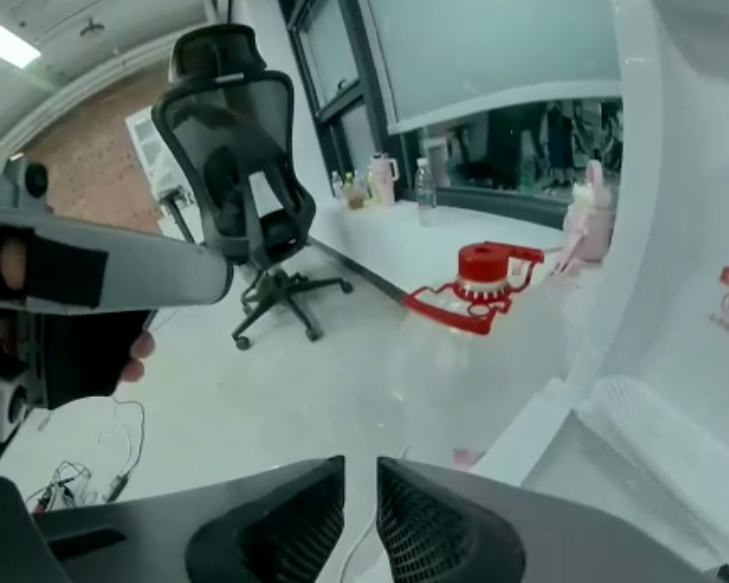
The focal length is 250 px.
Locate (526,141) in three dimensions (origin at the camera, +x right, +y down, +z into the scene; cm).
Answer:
(57.3, -55.7, 78.5)

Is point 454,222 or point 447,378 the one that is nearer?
point 447,378

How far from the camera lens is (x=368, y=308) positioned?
121.6 centimetres

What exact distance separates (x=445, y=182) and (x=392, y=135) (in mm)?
363

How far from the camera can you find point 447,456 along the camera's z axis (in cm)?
35.5

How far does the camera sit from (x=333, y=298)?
54.39 inches

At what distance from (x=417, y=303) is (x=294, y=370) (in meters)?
0.80

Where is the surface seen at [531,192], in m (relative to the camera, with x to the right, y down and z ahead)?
(0.625, -0.394, 0.857)

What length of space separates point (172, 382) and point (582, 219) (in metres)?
1.65

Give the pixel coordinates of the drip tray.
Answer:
[679, 462]

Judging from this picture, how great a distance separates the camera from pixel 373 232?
1183 mm

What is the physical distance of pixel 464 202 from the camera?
992mm

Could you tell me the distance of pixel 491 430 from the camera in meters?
0.29

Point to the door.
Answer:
(536, 415)

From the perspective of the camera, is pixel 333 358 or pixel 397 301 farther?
pixel 397 301

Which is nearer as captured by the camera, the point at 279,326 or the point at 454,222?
the point at 454,222

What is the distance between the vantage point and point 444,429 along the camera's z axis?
0.33 metres

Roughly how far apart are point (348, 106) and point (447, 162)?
0.82 meters

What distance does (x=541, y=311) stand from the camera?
296mm
